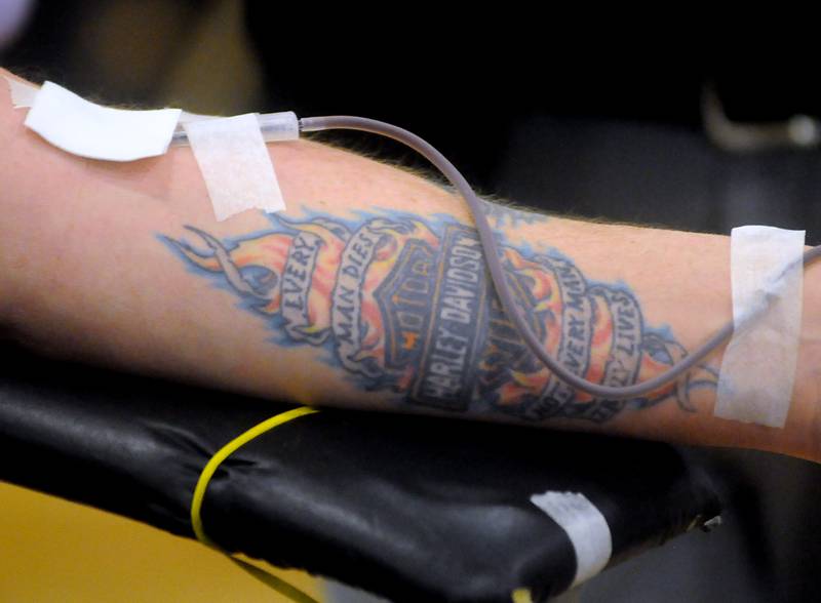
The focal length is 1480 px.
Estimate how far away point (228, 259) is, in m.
0.477
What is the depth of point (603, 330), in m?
0.487
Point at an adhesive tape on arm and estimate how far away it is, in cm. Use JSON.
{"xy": [763, 326], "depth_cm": 48.9}
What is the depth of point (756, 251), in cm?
49.9
